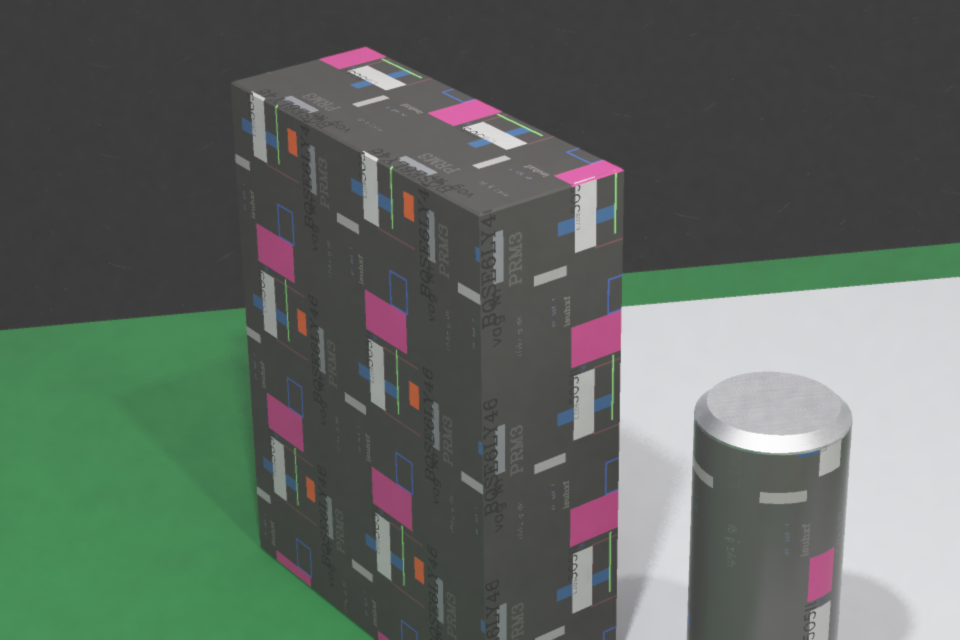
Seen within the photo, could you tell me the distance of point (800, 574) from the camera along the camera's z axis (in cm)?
77.9

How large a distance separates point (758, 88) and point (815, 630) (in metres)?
2.686

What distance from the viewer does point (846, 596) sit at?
913 mm

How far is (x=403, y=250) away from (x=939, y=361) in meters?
0.387

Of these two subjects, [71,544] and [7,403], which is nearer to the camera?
[71,544]

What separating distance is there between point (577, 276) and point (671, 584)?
188 mm

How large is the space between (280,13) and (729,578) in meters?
3.053

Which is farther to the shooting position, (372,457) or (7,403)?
(7,403)

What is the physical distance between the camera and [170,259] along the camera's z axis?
2.915 m

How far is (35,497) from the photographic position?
3.247ft

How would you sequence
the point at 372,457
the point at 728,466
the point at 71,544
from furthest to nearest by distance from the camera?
the point at 71,544 → the point at 372,457 → the point at 728,466

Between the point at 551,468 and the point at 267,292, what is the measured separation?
142 millimetres

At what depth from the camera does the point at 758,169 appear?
10.337 feet

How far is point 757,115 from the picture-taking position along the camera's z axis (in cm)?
332.8

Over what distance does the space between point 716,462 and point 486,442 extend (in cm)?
7.9

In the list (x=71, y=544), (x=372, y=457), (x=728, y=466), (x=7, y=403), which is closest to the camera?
(x=728, y=466)

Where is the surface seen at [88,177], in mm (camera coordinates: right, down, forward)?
(-535, -195, 3155)

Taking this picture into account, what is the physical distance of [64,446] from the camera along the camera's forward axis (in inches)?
40.50

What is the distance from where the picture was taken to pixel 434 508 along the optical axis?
0.824 m

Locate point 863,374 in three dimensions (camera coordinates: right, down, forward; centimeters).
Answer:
(17.9, 2.5, 107.9)

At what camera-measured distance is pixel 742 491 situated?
76.6 centimetres

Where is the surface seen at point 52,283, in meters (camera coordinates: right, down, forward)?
(-0.529, -0.045, 2.857)

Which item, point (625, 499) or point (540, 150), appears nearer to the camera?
point (540, 150)
